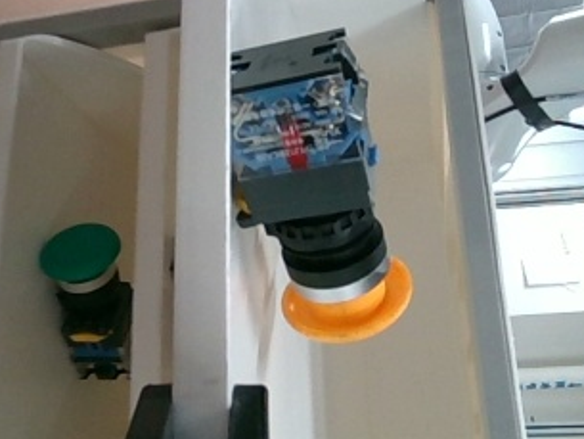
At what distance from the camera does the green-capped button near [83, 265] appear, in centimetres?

34.0 cm

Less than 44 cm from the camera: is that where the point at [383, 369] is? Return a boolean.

True

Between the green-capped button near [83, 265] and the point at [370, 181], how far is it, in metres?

0.177 m

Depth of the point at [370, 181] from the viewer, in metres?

0.213 m

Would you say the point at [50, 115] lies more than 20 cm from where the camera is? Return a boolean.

True

